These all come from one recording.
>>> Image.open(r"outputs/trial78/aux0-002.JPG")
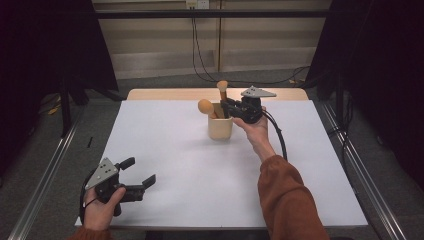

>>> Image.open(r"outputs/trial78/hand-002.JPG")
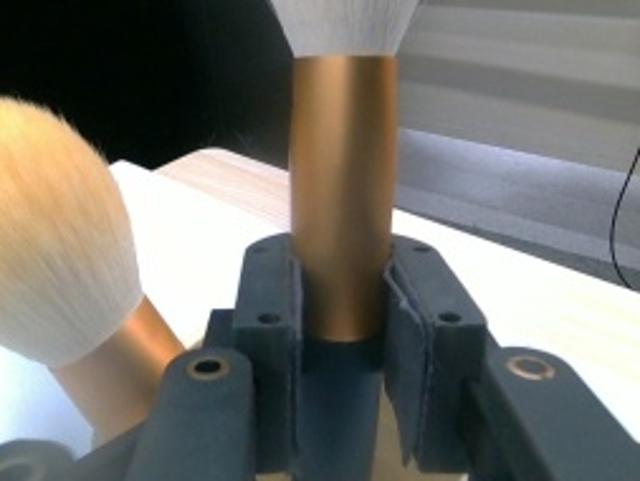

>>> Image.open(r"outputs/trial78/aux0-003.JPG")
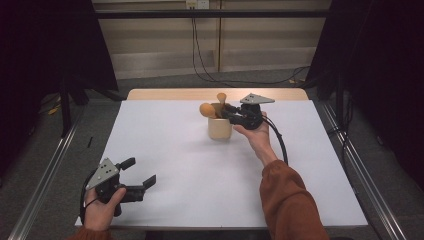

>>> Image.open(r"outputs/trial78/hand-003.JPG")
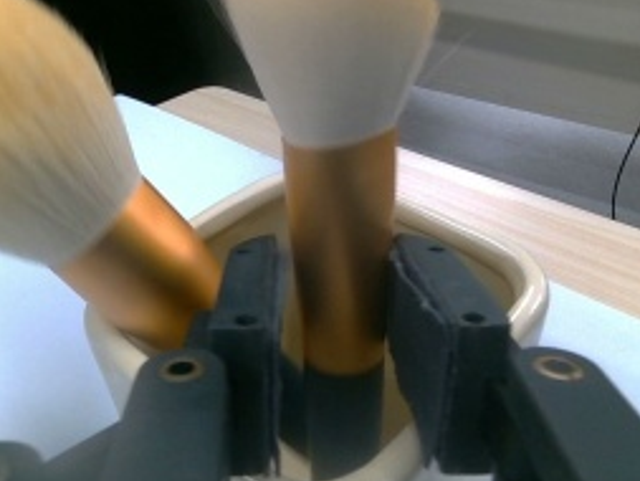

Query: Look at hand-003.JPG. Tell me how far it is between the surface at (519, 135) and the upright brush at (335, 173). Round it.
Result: 149 cm
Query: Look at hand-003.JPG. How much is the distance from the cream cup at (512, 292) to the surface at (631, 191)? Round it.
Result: 138 cm
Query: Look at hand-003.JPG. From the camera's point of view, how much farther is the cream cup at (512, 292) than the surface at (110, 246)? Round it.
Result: 2 cm
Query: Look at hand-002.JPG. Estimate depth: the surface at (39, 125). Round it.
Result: 10 cm
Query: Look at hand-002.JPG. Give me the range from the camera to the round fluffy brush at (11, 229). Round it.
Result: 9 cm
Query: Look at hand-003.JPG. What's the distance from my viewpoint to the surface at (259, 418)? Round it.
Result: 7 cm
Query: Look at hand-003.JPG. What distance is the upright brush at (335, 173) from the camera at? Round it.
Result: 8 cm
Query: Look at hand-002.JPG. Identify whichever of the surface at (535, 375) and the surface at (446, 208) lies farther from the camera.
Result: the surface at (446, 208)
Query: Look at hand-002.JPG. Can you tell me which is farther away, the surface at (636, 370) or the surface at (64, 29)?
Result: the surface at (64, 29)
